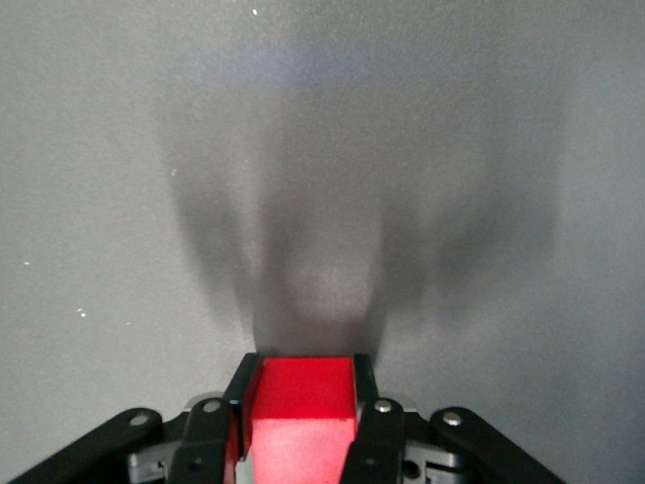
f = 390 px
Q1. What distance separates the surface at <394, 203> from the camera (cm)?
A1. about 14.0 centimetres

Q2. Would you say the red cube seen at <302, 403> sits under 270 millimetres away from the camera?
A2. yes

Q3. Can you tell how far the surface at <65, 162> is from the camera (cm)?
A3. about 14.0 centimetres

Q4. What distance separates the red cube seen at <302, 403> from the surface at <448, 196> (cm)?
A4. about 8.7 centimetres

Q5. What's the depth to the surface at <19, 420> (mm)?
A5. about 174 millimetres

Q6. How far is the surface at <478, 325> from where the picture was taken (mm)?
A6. about 152 millimetres

